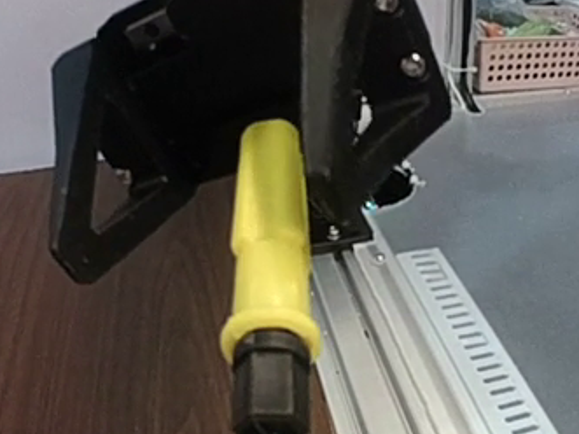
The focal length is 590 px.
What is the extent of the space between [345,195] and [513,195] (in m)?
0.489

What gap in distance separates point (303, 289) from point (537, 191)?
50.9cm

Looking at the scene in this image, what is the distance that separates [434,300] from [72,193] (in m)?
0.342

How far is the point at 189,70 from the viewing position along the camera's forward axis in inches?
7.11

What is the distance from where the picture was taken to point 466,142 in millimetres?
659

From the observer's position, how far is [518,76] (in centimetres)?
77.3

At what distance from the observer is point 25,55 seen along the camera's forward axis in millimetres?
643

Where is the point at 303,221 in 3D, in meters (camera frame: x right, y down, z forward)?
(0.003, 0.001, 0.129)

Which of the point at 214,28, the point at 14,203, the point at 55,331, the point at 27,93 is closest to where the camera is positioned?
the point at 214,28

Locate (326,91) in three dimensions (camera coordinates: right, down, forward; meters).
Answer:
(0.008, -0.025, 0.117)

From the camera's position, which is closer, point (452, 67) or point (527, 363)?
point (527, 363)

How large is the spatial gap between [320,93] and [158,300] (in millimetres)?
368

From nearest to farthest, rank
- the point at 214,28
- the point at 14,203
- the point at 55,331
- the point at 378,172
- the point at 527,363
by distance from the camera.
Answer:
1. the point at 378,172
2. the point at 214,28
3. the point at 527,363
4. the point at 55,331
5. the point at 14,203

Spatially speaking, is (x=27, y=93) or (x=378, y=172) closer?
(x=378, y=172)

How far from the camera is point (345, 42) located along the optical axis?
123mm

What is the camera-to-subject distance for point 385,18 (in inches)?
5.75

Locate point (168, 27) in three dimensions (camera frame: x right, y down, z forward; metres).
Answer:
(-0.037, -0.058, 0.172)

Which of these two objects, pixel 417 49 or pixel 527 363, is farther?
pixel 527 363

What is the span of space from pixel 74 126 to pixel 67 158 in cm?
1.1

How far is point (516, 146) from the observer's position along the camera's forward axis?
64.6cm

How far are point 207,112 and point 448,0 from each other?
2.028 feet

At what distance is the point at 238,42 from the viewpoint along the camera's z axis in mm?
171

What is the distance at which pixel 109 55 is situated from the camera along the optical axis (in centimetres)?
17.6
